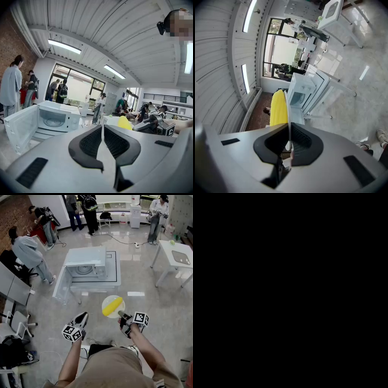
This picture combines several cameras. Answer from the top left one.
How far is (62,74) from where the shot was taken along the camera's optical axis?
3.145m

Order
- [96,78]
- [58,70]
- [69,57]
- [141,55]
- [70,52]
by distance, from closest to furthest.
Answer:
[141,55], [70,52], [69,57], [58,70], [96,78]

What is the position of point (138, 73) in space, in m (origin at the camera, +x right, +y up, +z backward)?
(1.939, 1.119, -2.169)

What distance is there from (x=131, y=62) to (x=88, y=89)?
2.983 m

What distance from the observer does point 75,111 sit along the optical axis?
0.616 metres

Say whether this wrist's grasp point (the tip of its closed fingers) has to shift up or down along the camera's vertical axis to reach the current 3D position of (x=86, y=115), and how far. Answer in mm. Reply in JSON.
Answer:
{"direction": "down", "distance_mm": 1173}

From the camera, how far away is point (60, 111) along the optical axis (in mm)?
503

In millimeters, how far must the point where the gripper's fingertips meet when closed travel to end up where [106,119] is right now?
1639

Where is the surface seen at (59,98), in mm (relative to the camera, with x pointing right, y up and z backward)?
(-1630, -87, -2338)

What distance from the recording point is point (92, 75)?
3.675 metres

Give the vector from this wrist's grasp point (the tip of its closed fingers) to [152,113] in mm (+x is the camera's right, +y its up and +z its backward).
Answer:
(276, -36, -109)

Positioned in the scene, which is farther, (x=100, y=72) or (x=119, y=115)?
(x=119, y=115)

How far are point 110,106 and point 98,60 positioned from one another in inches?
117.70

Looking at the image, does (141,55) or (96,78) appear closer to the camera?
(141,55)

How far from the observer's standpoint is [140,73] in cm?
212.3

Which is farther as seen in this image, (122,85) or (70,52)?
(122,85)

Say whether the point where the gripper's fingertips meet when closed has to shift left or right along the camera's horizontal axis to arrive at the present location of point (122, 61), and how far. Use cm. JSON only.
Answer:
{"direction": "right", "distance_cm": 96.6}

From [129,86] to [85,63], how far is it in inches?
126.16

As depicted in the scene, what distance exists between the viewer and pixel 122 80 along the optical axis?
3.668m

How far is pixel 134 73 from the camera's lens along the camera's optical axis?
2.307m

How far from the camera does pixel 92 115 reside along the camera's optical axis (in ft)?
12.438

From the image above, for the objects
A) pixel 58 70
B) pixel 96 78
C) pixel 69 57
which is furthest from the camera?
pixel 96 78

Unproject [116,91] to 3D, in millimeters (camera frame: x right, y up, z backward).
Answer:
(1627, 458, -4501)

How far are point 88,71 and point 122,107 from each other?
12.512 feet

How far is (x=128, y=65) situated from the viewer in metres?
1.964

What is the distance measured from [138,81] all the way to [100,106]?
2.536 metres

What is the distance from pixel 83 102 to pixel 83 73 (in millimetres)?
1921
